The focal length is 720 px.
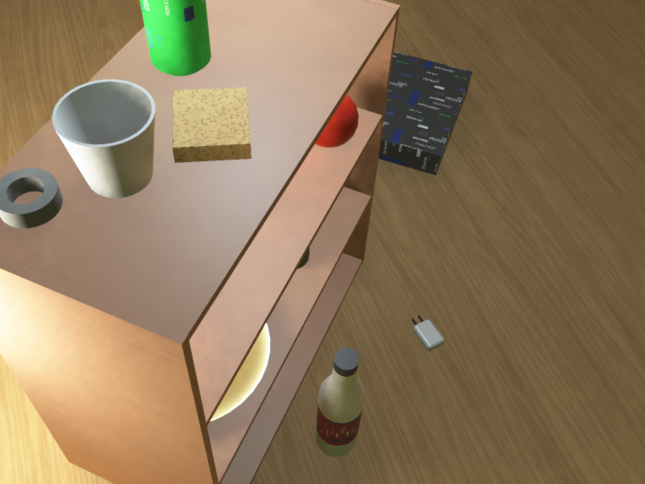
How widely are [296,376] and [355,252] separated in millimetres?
248

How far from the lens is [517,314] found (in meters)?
1.19

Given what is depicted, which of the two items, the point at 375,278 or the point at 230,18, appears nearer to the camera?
the point at 230,18

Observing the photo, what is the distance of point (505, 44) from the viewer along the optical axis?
1.64 m

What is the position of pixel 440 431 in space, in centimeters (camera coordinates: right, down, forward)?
(17.3, 27.8, 105.1)

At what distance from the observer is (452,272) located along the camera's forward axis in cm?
123.3

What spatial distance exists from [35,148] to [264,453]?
543 millimetres

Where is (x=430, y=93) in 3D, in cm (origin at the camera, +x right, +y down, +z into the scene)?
(21.8, -29.7, 143.9)

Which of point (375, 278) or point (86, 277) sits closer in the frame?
point (86, 277)

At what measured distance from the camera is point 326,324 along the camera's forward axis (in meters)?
1.15

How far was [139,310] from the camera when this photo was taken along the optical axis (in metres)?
0.57

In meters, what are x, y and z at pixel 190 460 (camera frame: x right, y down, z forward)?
(-0.140, 0.232, 0.763)

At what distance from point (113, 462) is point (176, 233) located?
42.3 centimetres

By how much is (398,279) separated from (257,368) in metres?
0.40

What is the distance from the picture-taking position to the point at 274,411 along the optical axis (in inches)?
41.35

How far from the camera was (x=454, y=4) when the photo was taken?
5.680 ft

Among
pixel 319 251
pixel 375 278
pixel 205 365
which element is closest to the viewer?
pixel 205 365

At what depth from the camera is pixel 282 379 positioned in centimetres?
108.3

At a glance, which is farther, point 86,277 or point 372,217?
point 372,217

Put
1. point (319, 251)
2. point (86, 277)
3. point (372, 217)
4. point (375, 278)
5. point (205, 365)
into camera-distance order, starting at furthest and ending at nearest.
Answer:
point (372, 217)
point (375, 278)
point (319, 251)
point (205, 365)
point (86, 277)

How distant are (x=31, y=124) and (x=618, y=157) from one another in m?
1.17

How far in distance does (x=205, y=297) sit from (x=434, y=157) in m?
0.84

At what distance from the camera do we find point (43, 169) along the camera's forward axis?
0.64 metres
